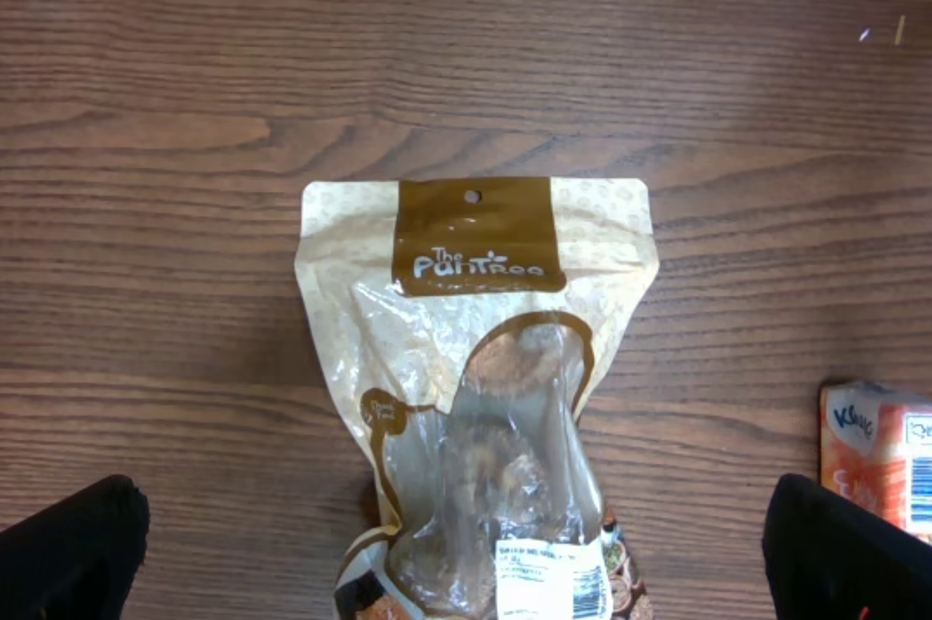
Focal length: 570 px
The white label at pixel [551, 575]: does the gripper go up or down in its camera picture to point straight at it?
It has to go down to point at the white label at pixel [551, 575].

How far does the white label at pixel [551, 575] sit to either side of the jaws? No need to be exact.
For the white label at pixel [551, 575]: 5 centimeters to the right.

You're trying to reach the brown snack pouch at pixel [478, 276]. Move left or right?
Right for the brown snack pouch at pixel [478, 276].

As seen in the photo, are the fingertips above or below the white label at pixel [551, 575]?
The fingertips appear above the white label at pixel [551, 575] in the photo.

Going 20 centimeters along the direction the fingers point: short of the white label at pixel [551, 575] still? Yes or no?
no

